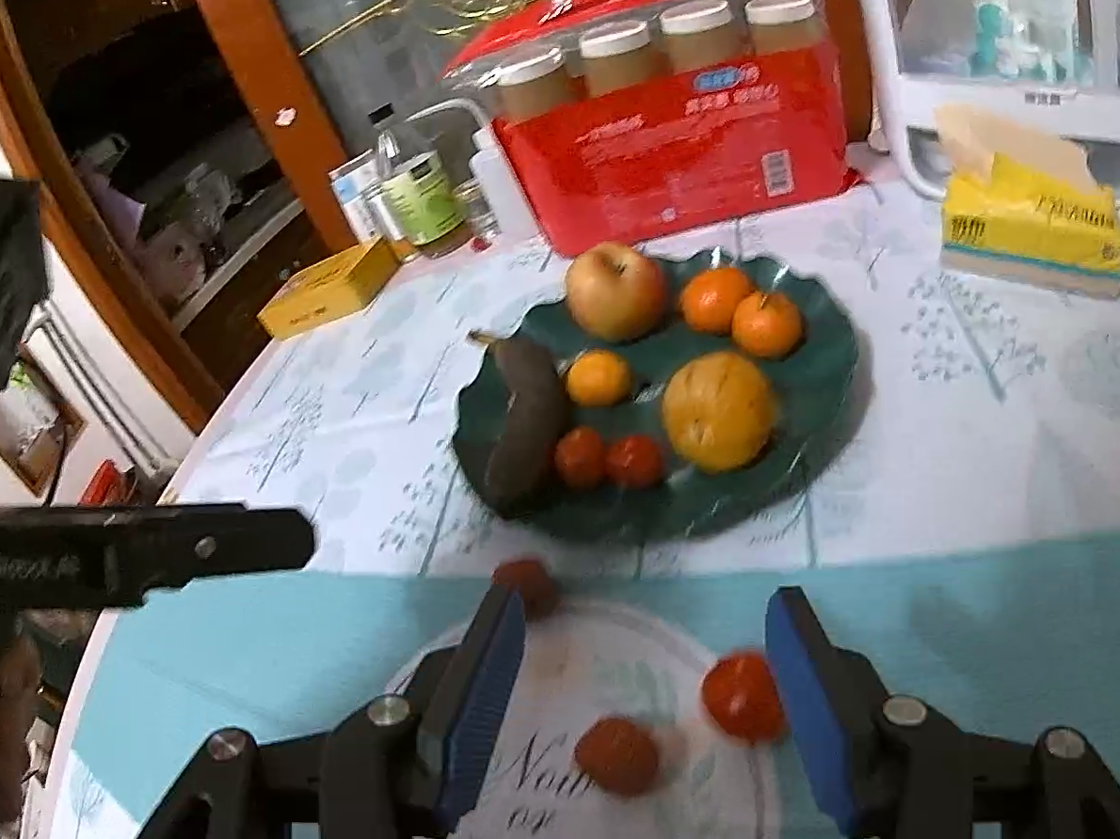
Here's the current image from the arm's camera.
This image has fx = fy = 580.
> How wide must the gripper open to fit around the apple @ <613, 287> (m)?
0.067 m.
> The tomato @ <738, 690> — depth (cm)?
18.8 cm.
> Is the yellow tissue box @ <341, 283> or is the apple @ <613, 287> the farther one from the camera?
The yellow tissue box.
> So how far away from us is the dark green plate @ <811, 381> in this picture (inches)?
11.7 in.
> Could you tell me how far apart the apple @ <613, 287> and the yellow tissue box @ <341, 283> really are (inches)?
16.2 in.
